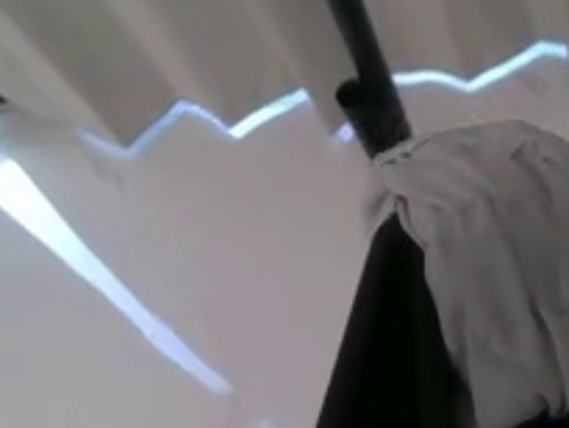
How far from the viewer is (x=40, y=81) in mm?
1617

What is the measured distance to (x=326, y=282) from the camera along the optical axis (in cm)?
142.2

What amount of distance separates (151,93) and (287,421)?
650mm

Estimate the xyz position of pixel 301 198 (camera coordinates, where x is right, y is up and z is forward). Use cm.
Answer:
(3.4, 2.3, 151.5)

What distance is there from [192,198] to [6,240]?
0.371 m

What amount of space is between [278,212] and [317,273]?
141 mm

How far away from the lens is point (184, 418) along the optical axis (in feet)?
4.575

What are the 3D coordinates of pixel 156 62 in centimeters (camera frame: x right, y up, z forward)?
(-21.1, 25.6, 158.2)

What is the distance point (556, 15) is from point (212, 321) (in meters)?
0.717

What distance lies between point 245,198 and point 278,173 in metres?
0.071

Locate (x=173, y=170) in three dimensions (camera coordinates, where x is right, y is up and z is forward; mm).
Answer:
(-191, 74, 1639)

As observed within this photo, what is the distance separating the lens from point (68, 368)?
1518 millimetres

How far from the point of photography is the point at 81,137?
176.0 centimetres

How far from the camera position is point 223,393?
139.2 cm

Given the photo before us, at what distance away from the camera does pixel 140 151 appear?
1.694 m

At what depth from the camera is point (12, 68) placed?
1623 mm

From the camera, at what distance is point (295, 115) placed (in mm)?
1605
